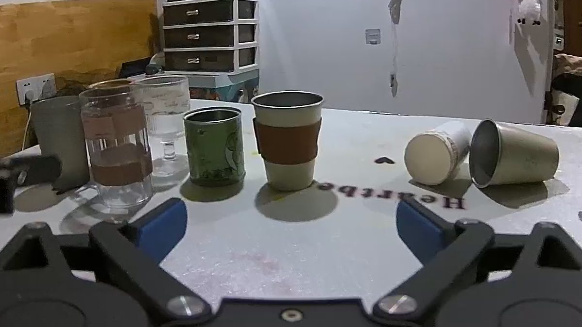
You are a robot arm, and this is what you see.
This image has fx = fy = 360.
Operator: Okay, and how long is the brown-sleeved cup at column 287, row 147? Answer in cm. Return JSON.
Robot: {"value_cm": 12.3}
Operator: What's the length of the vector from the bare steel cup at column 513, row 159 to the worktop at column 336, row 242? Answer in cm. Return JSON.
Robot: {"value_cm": 22.2}
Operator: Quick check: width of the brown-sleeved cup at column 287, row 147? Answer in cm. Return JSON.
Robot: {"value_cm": 7.1}
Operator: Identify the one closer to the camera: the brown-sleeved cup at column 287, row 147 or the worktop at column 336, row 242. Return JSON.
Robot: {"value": "worktop"}
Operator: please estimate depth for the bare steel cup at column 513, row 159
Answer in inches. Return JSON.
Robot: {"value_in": 13.9}
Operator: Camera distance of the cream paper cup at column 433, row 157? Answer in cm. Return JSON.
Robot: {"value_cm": 40.0}
